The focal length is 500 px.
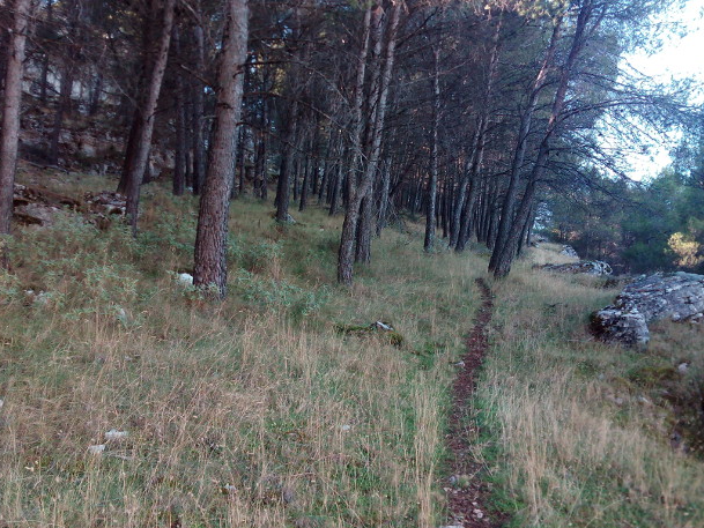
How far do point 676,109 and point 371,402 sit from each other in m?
10.6

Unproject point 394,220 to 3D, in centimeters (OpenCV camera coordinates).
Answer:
(134, -138, 1546)

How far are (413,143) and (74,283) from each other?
13628mm

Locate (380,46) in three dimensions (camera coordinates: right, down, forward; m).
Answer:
(0.71, -5.33, 12.08)

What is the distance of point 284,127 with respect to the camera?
1671cm

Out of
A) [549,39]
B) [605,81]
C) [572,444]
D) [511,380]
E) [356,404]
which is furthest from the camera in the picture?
[549,39]

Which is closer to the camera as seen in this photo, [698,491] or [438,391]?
[698,491]

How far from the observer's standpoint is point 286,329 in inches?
298

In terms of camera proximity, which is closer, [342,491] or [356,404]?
[342,491]

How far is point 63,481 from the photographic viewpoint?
3426mm

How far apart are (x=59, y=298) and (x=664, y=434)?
724 centimetres

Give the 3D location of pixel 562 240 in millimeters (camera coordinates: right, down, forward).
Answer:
(25622, -2829, 59950)

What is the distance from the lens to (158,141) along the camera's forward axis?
24.5 meters

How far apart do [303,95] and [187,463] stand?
9.97 metres

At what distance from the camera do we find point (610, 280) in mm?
15802

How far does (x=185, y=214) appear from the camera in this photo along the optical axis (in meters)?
14.5

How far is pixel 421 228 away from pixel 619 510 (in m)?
29.5

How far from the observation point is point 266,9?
1034 centimetres

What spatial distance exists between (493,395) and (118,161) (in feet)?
80.2

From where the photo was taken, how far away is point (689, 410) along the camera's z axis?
18.2 feet

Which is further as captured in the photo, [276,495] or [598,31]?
[598,31]

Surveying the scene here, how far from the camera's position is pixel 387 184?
16.6 metres

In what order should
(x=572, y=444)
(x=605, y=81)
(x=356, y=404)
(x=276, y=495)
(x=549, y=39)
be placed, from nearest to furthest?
(x=276, y=495) < (x=572, y=444) < (x=356, y=404) < (x=605, y=81) < (x=549, y=39)
